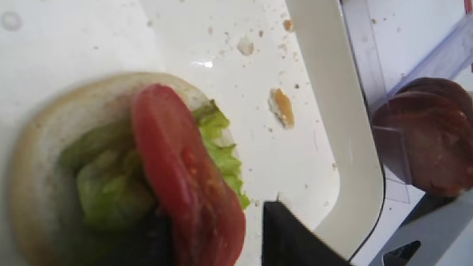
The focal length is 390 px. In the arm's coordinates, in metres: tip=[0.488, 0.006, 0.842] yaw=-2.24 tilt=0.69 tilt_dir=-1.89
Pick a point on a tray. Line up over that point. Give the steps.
Tray: at (49, 29)
Where the gripper would land: (220, 230)
Offset right in the picture ~ -0.031 m
Offset up in the picture ~ 0.062 m
Picture right, in the arm's axes = (cos(yaw), sin(yaw)) = (cos(-2.24), sin(-2.24)) = (-0.620, -0.784)
Picture up, in the arm's axes = (-sin(yaw), cos(yaw)) = (0.784, -0.620)
Move = offset right * picture right + offset up * picture up = -0.031 * (-0.620, -0.784) + 0.062 * (0.784, -0.620) = (0.068, -0.014) m
Goal = tip + move = (0.488, 0.006) + (0.068, -0.014) = (0.556, -0.008) m
Distance to move = sqrt(0.068**2 + (-0.014)**2) = 0.069 m
Already lined up (within 0.02 m)? 0.069 >= 0.02, so no
